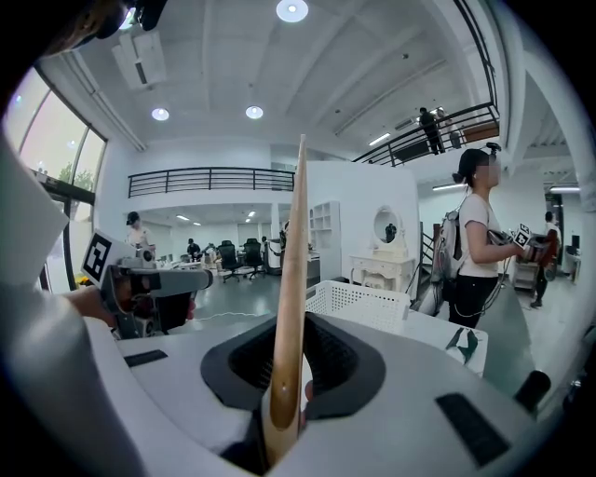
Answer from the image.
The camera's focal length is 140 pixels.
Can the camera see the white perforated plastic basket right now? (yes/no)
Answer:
yes
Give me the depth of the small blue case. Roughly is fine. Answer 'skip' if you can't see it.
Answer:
skip
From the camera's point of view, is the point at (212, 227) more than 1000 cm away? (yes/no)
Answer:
no
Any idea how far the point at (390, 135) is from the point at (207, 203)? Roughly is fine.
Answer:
831 cm
